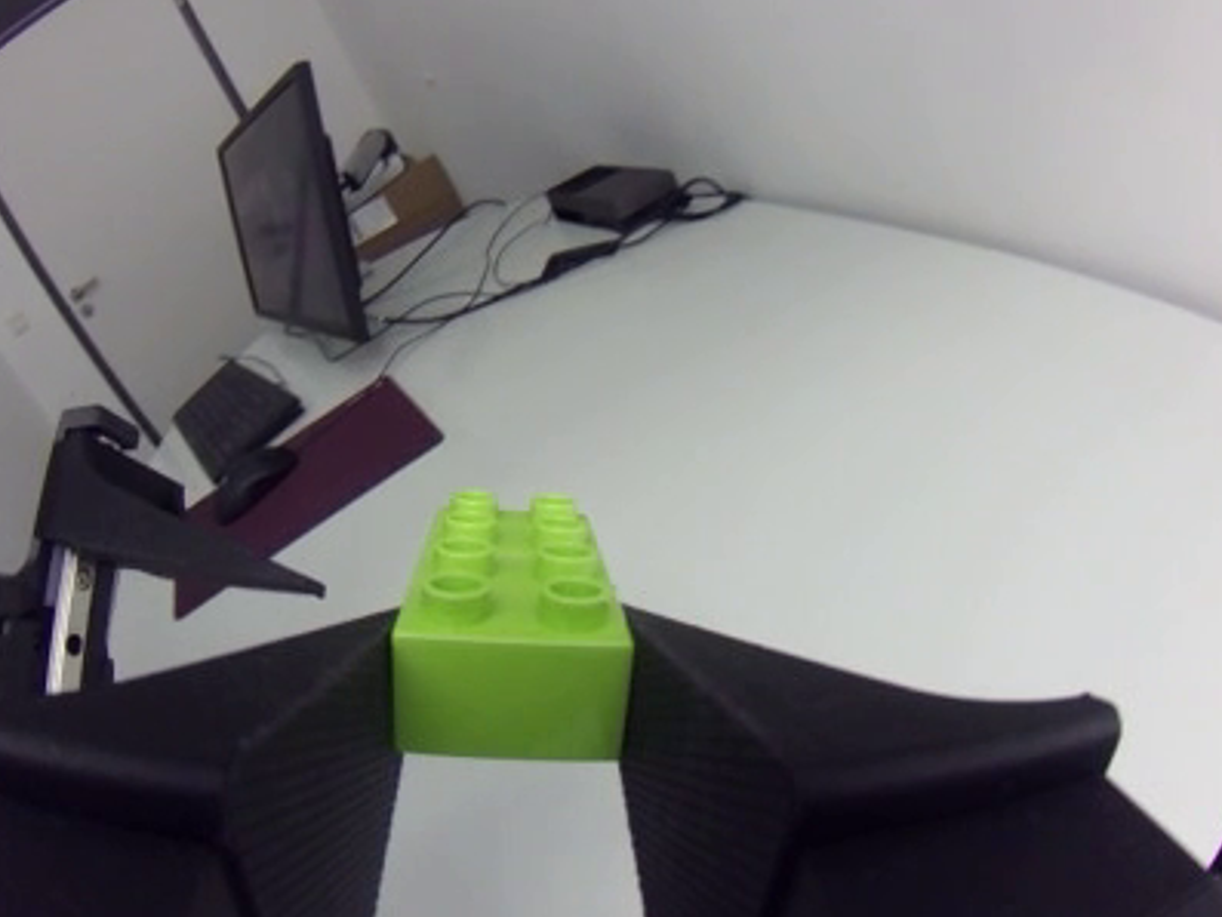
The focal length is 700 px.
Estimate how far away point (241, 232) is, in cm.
130.3
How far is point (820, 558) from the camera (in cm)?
39.3
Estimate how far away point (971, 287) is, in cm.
52.8
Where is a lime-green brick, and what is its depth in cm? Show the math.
Pixel: (509, 638)
Endpoints: (399, 619), (626, 631)
Span in pixels = sqrt((626 - 399)^2 + (631 - 619)^2) = 227 px
Actual span: about 2.9 cm
Depth = focal length * actual span / span in pixels = 700 * 2.9 / 227 = 8.9 cm
